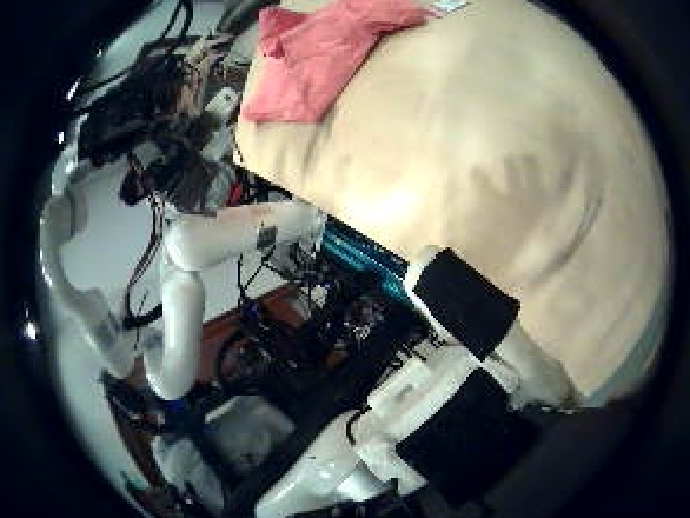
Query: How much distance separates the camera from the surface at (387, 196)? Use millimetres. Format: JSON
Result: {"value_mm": 255}
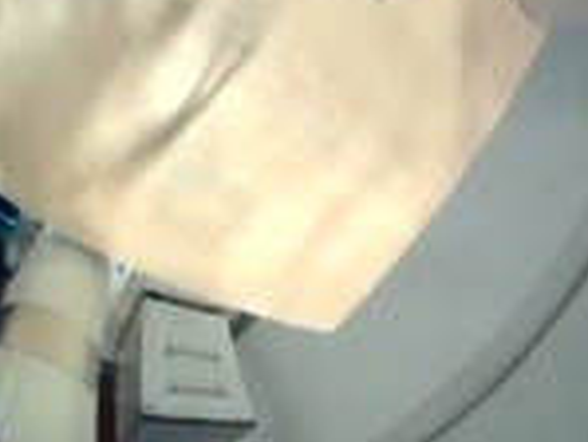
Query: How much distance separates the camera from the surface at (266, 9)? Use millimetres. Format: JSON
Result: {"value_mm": 186}
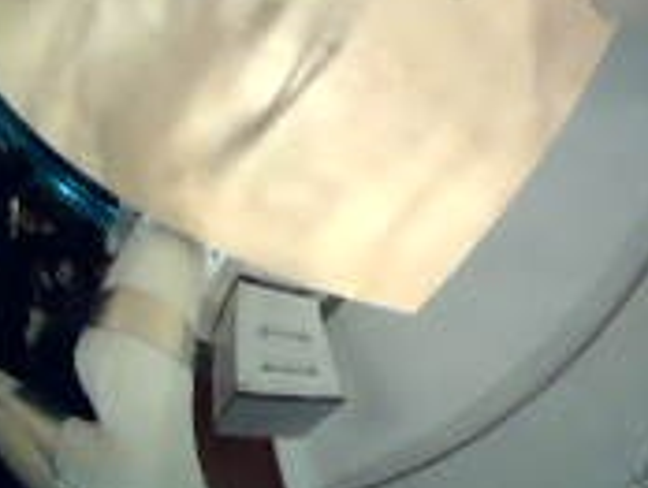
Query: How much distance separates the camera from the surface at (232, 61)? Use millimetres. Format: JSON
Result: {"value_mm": 183}
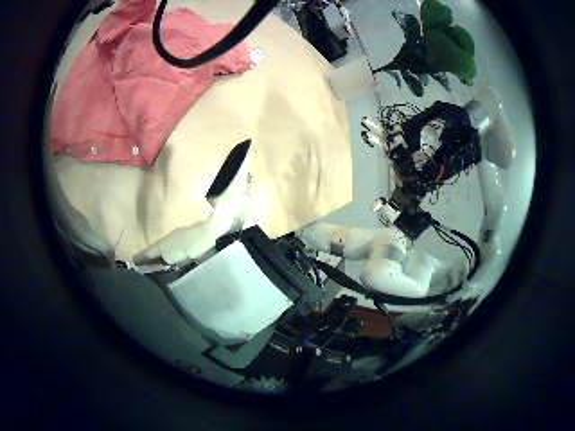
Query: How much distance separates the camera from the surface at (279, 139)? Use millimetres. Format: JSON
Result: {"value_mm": 340}
